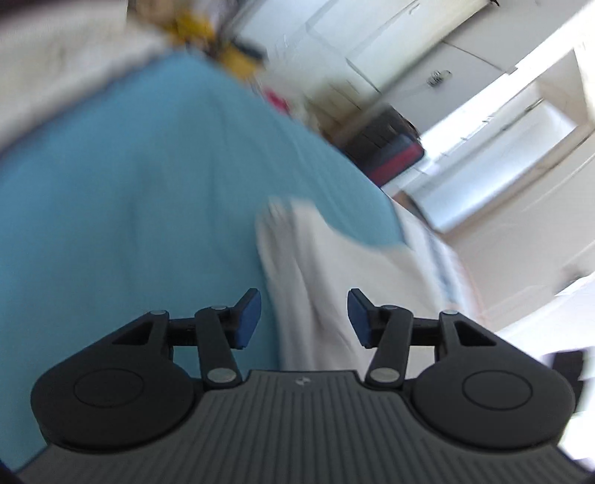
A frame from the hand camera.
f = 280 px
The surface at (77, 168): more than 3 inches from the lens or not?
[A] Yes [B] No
[A] Yes
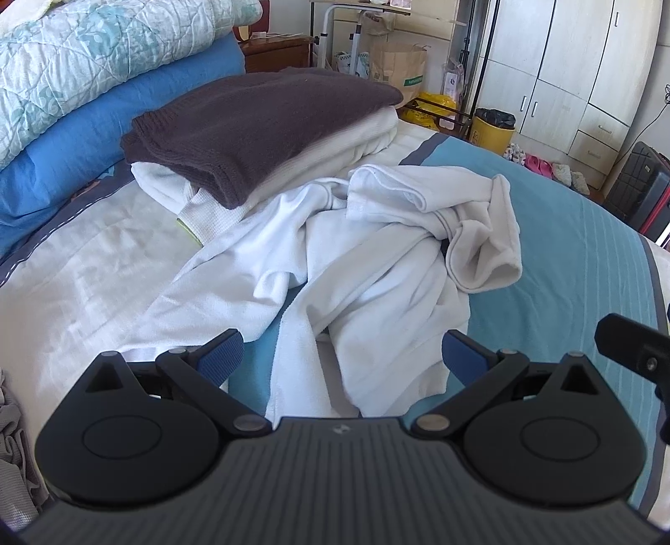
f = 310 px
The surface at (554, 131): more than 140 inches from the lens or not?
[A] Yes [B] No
[B] No
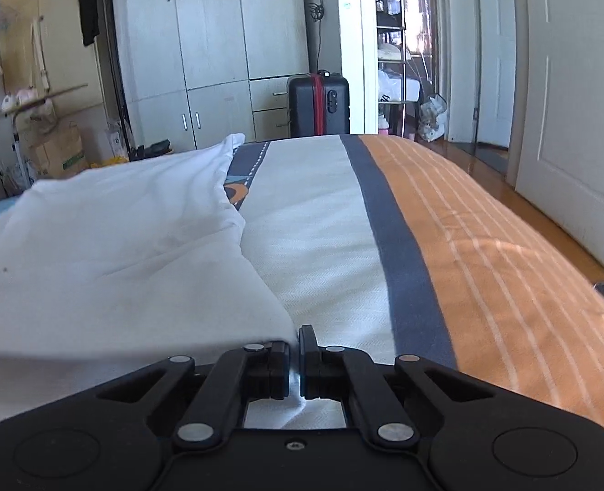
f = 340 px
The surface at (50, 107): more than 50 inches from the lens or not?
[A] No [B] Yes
[B] Yes
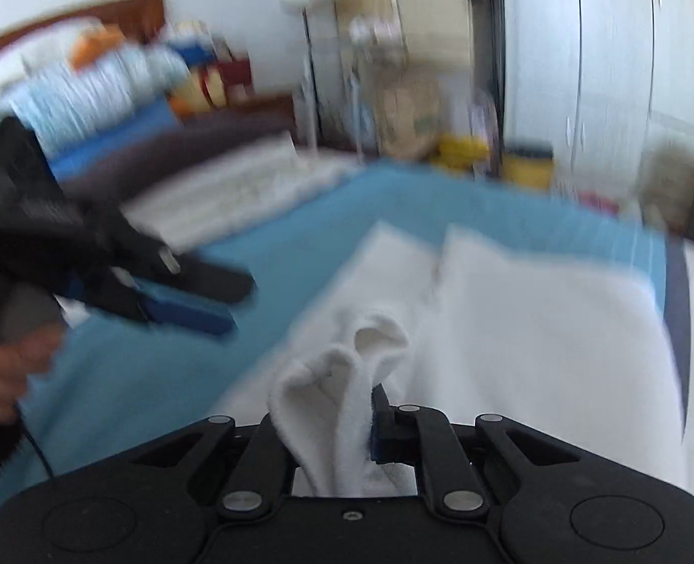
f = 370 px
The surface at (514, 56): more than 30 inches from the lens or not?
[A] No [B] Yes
[B] Yes
